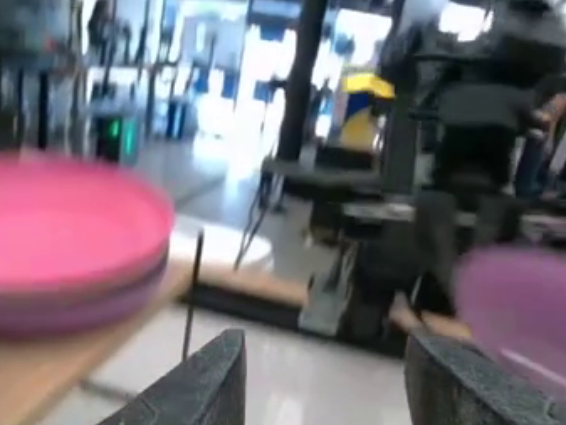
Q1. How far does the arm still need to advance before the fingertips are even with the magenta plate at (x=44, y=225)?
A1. 278 millimetres forward.

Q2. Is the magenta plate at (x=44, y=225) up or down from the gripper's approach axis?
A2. Move down.

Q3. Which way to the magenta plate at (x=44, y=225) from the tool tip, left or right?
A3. That's left.

